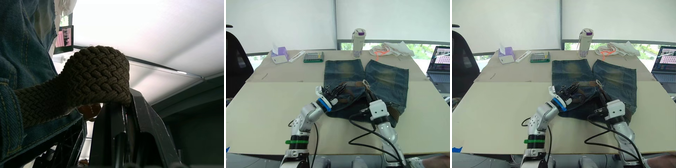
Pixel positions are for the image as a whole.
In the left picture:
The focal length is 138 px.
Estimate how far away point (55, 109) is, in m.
0.08
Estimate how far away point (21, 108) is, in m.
0.07
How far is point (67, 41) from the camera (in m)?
0.98
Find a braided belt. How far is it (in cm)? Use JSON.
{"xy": [84, 84], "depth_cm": 7.0}
